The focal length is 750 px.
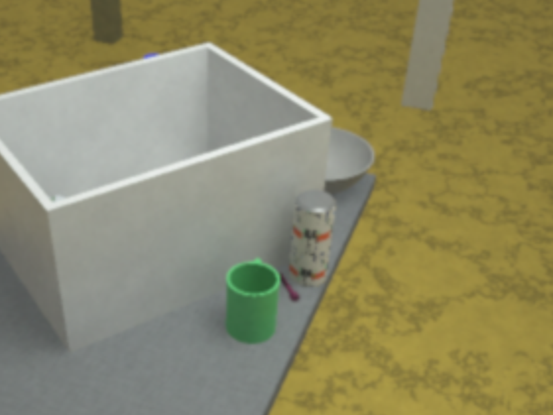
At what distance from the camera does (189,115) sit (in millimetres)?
1234

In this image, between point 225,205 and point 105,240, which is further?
point 225,205

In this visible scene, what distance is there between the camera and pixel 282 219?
3.437 feet

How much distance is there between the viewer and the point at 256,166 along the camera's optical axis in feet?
3.171

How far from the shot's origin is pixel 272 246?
3.491ft

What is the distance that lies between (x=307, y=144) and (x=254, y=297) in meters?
0.222

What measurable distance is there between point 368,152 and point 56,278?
0.607 meters

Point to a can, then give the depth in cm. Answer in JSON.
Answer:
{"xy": [311, 238], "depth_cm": 100.9}

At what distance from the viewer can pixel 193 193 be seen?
3.027 feet

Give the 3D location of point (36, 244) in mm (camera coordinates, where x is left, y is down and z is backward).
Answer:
(293, 45, -892)

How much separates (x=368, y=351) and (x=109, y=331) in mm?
1468

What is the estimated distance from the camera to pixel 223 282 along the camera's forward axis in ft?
3.403

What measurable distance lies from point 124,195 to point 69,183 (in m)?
0.330

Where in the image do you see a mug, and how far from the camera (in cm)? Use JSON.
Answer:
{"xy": [252, 309], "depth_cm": 92.7}

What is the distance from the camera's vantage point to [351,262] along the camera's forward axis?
2.661 m

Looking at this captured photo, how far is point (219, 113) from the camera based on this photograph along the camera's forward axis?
1.222 metres

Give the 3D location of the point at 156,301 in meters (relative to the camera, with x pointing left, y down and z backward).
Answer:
(0.158, 0.124, -0.975)
